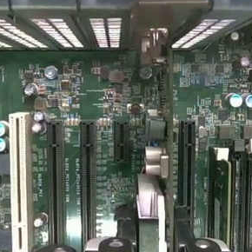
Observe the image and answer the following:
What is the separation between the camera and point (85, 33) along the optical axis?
14.6 centimetres

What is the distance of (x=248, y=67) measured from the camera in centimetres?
21.2

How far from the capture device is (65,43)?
178 millimetres

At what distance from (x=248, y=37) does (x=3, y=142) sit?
0.161m

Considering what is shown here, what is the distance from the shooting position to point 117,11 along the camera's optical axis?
0.355ft

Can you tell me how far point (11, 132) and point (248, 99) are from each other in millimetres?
144

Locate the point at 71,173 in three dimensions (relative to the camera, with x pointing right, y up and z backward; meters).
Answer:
(-0.034, -0.029, -0.216)

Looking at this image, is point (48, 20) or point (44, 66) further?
point (44, 66)

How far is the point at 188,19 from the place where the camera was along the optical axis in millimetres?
121

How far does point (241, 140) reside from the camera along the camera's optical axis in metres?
0.200

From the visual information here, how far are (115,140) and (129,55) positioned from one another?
0.175 feet

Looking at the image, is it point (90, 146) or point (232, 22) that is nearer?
point (232, 22)

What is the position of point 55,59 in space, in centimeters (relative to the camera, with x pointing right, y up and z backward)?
(-4.3, 4.1, -20.9)

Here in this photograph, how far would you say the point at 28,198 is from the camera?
0.686ft

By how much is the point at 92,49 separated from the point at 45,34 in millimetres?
57

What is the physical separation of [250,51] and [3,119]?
15.9 centimetres

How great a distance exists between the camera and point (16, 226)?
0.676ft

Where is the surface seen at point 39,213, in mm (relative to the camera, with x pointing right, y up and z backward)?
(-54, -54, -216)

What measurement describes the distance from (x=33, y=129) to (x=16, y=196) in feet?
0.132

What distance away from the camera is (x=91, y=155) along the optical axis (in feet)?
0.701

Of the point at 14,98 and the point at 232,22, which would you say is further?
the point at 14,98
